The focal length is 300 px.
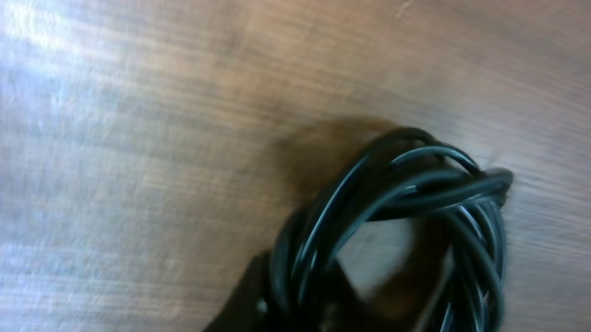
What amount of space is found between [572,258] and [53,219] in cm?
20.7

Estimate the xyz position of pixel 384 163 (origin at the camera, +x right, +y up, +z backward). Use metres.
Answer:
(0.029, 0.001, -0.096)

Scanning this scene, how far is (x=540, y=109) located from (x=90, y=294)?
176 millimetres

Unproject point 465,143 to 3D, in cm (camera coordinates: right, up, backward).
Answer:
(6.5, 0.9, -11.3)

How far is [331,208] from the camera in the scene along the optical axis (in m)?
0.090

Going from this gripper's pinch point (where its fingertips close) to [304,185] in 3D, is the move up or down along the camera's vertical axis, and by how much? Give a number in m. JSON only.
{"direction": "up", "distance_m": 0.027}

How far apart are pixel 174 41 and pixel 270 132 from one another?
3.8 centimetres

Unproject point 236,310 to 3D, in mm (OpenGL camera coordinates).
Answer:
(-12, -30, -62)

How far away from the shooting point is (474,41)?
0.106 metres

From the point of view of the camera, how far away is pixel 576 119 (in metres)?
0.123

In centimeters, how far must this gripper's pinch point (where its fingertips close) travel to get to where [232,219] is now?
2.6

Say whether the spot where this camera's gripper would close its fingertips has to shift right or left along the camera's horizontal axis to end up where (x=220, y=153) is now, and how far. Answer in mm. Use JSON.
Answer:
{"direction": "left", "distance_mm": 23}

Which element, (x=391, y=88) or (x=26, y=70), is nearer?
(x=26, y=70)

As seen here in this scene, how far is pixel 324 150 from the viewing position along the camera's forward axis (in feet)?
0.332

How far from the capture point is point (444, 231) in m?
0.118

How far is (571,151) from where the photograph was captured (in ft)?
0.412

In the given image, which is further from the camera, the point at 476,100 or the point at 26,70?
the point at 476,100

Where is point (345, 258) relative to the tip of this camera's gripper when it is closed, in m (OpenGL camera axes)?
(0.019, 0.000, -0.015)

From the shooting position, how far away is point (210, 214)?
96mm

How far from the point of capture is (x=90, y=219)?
0.291ft

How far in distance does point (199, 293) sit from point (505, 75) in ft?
0.448

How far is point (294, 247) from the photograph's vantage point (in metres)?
0.091

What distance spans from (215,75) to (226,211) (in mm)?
43

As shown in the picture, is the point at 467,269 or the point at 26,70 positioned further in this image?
the point at 467,269
